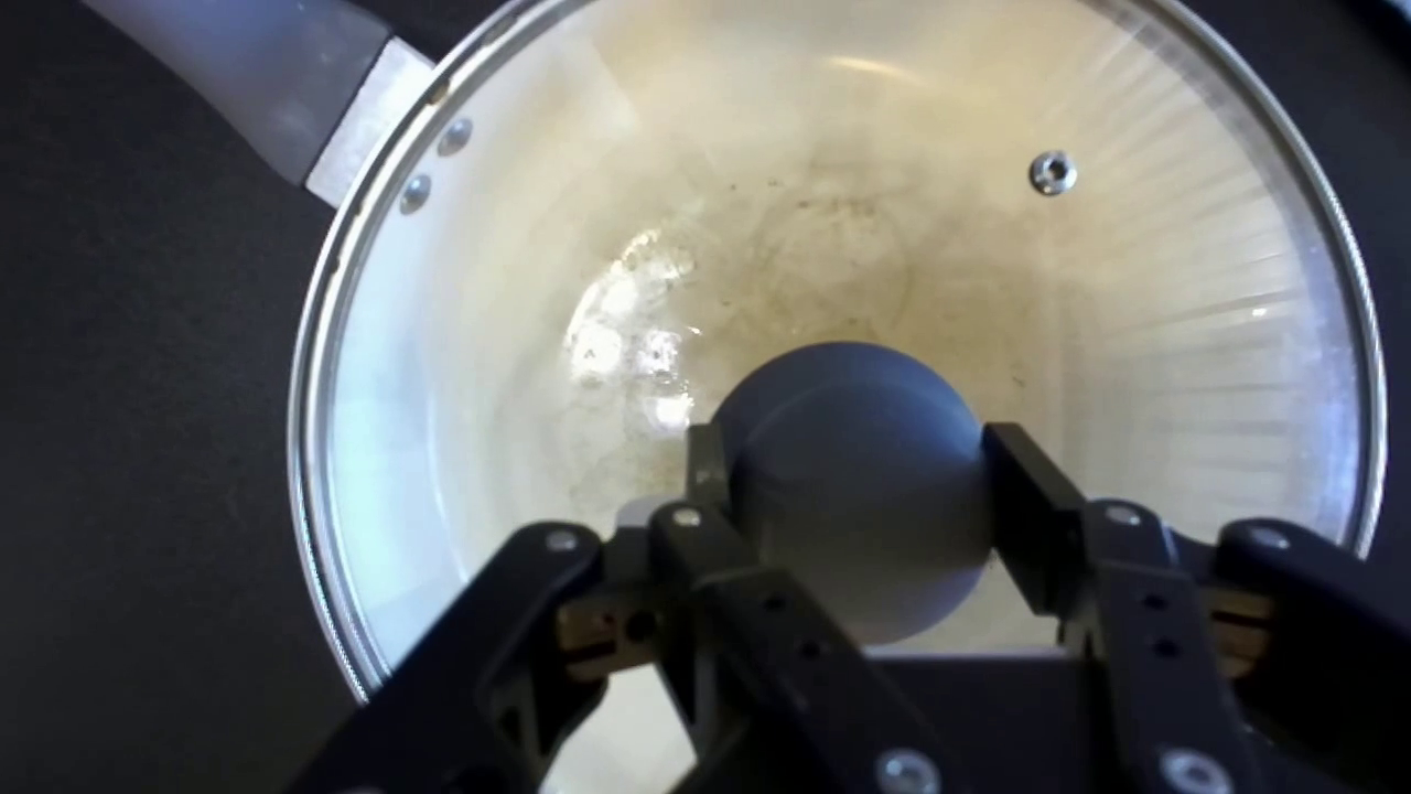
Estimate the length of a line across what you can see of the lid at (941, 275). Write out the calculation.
True size ≈ 26.6 cm
Endpoints: (296, 369), (1342, 218)
Size in the image = √((1342 - 296)² + (369 - 218)²) = 1057 px
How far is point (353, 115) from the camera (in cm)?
21.9
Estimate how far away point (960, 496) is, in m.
0.156
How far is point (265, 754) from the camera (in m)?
0.300
